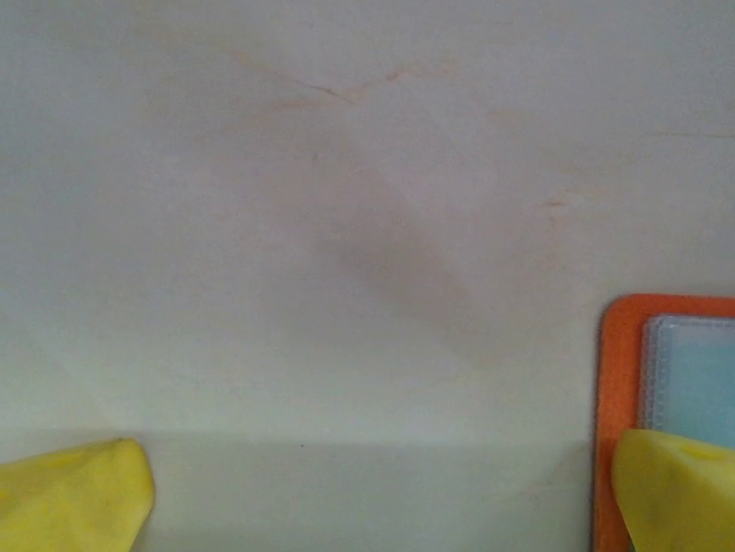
Q1. What's the z-distance of the spot at pixel (x=440, y=269) from the camera in m?
A1. 0.096

Q2. What's the z-distance of the spot at pixel (x=640, y=144) from the camera in m?
A2. 0.100

Q3. What's the z-distance of the spot at pixel (x=188, y=423) from the camera in m?
A3. 0.092

Q4. What's the z-distance of the spot at pixel (x=193, y=457) from the camera in m?
A4. 0.092

Q5. What's the z-distance of the spot at pixel (x=570, y=260) from the camera in m?
A5. 0.098

Q6. What's the z-distance of the spot at pixel (x=217, y=236) from the camera in m?
A6. 0.094

Q7. What depth does the camera see the spot at pixel (x=98, y=110) at in m?
A7. 0.093

